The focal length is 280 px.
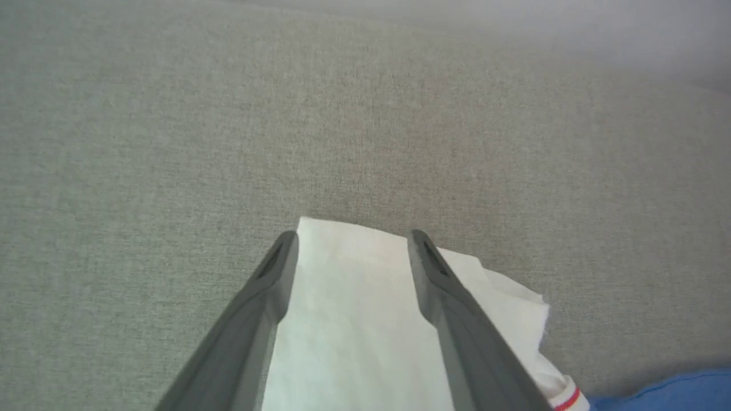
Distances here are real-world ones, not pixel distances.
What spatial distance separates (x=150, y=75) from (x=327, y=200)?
0.137m

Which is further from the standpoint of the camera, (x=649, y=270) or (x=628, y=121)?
(x=628, y=121)

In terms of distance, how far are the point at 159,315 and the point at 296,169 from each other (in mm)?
100

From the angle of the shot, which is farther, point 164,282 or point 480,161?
point 480,161

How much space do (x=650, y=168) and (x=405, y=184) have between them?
19.3cm

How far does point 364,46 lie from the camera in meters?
0.199

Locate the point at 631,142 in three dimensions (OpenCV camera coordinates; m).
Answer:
(0.204, -0.041, 0.205)

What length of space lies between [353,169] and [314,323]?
0.287 feet

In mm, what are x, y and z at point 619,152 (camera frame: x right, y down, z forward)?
(190, -34, 201)

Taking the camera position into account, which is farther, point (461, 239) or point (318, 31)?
point (318, 31)

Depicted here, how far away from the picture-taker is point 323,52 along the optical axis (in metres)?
0.193

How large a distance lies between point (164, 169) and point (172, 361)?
0.099m

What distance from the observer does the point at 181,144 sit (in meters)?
0.160

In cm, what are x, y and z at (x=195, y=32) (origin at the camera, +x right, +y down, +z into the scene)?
(-11.3, -11.1, 18.3)

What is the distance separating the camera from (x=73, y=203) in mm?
140

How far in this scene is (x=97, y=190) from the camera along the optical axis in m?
0.144

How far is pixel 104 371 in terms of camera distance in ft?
0.402

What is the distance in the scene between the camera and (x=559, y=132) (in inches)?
7.84

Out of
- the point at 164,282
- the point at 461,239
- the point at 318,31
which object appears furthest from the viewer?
the point at 318,31

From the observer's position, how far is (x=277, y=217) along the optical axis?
15.5 cm

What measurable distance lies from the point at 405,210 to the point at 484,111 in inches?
3.76

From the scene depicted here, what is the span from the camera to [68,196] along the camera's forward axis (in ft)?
0.460

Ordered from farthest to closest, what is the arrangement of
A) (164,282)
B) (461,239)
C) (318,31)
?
(318,31)
(461,239)
(164,282)
